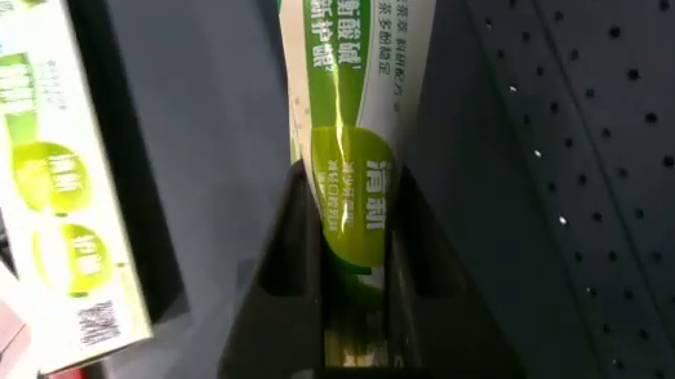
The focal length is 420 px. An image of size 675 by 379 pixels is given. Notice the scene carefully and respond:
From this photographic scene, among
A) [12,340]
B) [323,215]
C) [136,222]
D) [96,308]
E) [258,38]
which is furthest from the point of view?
[12,340]

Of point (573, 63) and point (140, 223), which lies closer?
point (140, 223)

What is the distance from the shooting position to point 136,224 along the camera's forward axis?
21.2cm

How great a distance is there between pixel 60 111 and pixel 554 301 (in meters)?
0.310

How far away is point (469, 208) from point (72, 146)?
0.235m

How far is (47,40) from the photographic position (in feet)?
0.529

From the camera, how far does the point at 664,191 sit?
247 mm

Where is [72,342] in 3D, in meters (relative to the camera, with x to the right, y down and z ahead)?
(-0.096, 0.055, 0.146)

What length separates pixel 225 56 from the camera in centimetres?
25.1

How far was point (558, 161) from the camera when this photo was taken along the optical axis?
293 mm

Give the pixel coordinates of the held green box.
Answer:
(343, 94)

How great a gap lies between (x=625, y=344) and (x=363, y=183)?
283mm

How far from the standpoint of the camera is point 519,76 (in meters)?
0.300

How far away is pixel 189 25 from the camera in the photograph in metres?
0.247

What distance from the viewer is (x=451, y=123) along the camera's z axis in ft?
0.990

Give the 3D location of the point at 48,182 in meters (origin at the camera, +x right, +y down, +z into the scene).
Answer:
(-0.110, -0.003, 0.153)

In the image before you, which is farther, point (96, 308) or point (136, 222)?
point (136, 222)

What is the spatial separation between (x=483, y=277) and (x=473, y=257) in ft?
0.049
